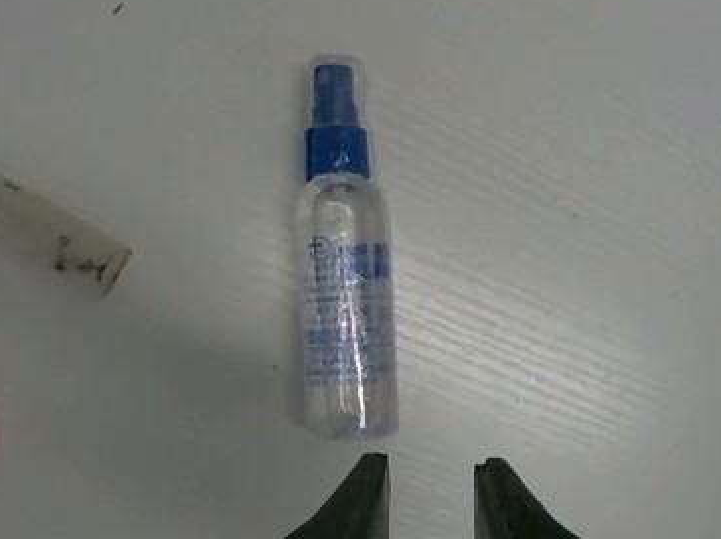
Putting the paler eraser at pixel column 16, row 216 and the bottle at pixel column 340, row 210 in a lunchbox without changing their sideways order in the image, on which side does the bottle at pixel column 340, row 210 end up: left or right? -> right
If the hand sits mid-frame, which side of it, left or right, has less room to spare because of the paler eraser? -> left
